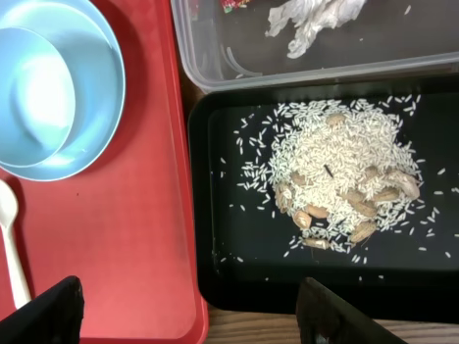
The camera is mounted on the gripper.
Question: Along the direction of approach, how far does the black tray seen at column 457, row 265 lie ahead of the tips? No need to be exact.
Answer: Around 0.14 metres

Question: Up or down in my own frame, to aim at the napkin seen at column 309, row 20?
Answer: Up

Question: How far in front of the end effector tip, along its axis, is the red tray seen at column 124, row 244? No need to be exact.
Answer: Around 0.20 metres

Question: How much further along its pointing direction must the tool tip go to reach the level of the napkin seen at column 309, row 20? No need to be exact.
Answer: Around 0.20 metres

